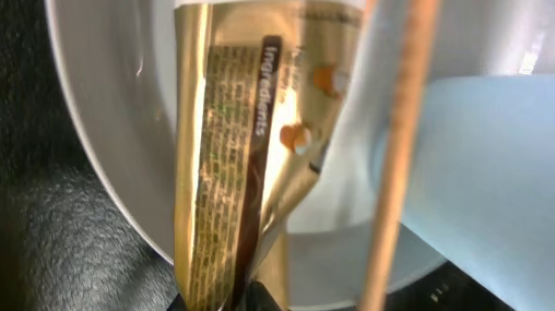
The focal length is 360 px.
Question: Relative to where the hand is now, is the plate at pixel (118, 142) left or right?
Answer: The answer is left.

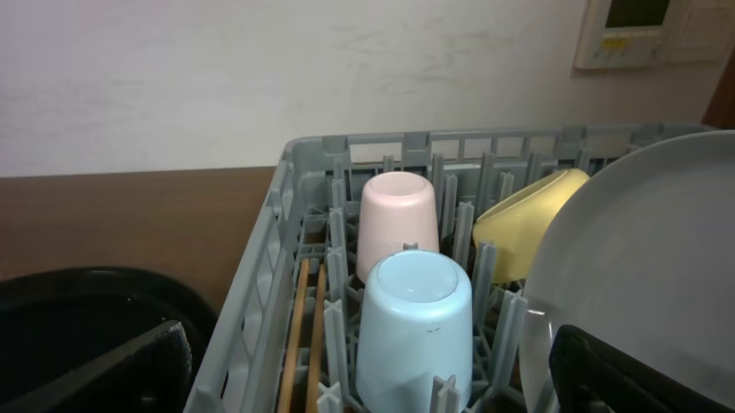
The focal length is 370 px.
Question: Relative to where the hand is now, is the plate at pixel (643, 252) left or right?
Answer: The answer is right.

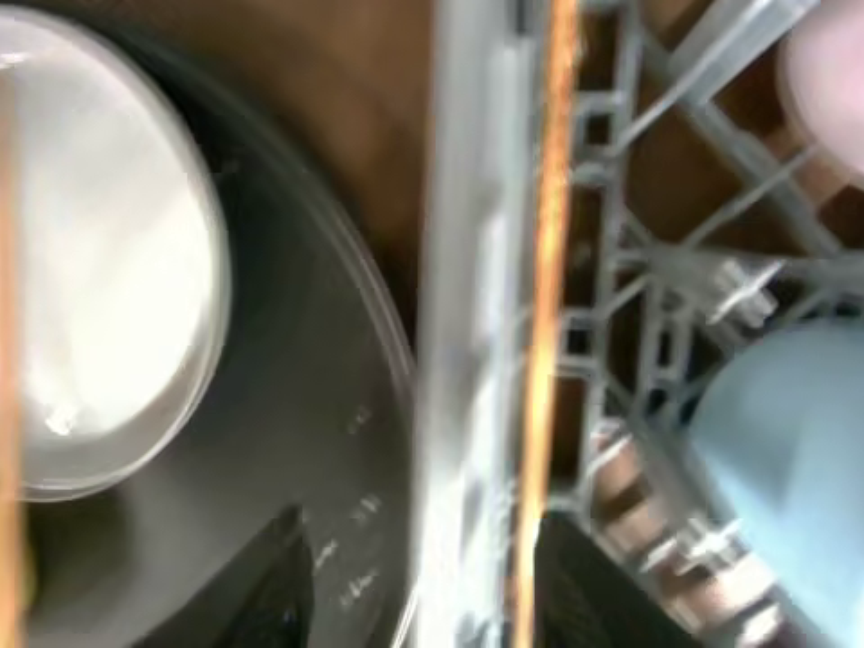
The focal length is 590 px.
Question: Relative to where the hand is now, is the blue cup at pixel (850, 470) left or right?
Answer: The answer is right.

